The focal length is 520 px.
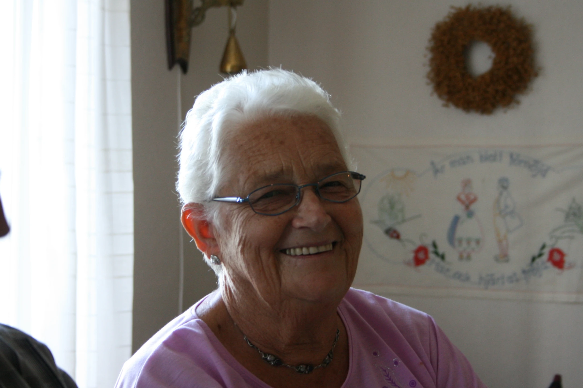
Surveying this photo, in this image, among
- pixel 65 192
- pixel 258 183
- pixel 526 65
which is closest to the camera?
pixel 258 183

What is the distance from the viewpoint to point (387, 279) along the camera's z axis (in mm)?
3189

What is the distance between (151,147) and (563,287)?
2.36 m

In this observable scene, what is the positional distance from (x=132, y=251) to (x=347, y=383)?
902 mm

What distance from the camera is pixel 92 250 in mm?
1550

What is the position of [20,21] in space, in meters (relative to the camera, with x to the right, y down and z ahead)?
(-0.69, -0.44, 1.33)

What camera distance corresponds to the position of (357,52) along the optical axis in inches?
128

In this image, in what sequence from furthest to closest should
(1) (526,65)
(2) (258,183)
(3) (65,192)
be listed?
(1) (526,65) → (3) (65,192) → (2) (258,183)

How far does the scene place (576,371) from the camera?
2.86 metres

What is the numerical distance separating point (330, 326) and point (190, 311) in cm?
31

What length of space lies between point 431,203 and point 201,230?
224cm

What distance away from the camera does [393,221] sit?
3187 millimetres

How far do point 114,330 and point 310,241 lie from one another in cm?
90

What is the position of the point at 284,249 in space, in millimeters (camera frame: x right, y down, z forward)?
(-13, 110, 1020)

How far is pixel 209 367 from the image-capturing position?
99 centimetres

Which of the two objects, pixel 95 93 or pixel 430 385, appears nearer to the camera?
pixel 430 385

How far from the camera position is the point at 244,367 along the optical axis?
3.34ft

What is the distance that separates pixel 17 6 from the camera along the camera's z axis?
4.33ft

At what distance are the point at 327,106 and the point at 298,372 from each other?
1.86 feet

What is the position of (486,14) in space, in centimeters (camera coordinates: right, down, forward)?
(109, -100, 289)

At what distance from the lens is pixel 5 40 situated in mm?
1282

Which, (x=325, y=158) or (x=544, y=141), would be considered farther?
(x=544, y=141)

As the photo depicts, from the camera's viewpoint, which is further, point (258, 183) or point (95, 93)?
point (95, 93)
